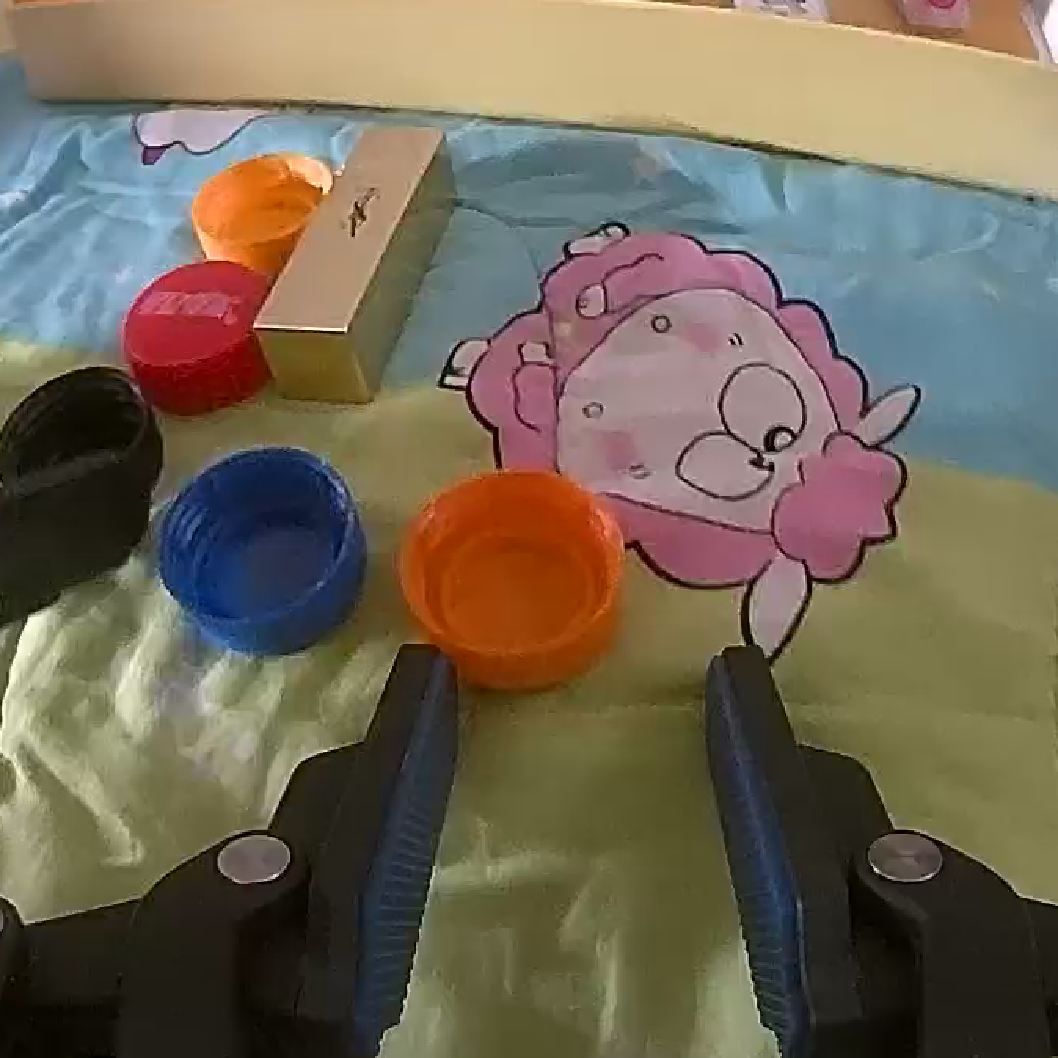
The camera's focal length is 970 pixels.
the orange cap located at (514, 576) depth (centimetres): 14
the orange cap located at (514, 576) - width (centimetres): 3
